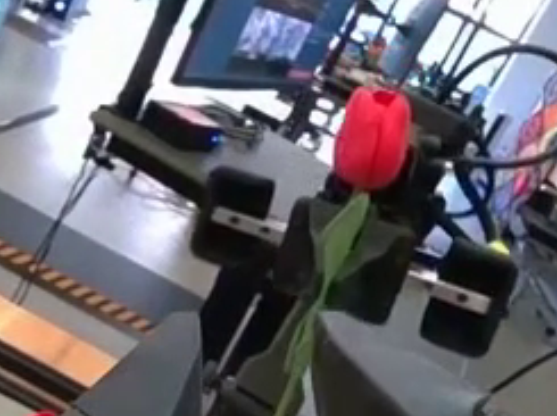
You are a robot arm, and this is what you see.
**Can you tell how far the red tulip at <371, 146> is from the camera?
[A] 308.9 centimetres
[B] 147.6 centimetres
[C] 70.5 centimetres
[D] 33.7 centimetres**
D

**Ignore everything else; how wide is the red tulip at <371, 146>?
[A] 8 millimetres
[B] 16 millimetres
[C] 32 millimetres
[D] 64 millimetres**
C

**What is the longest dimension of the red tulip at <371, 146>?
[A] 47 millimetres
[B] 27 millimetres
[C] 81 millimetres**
A

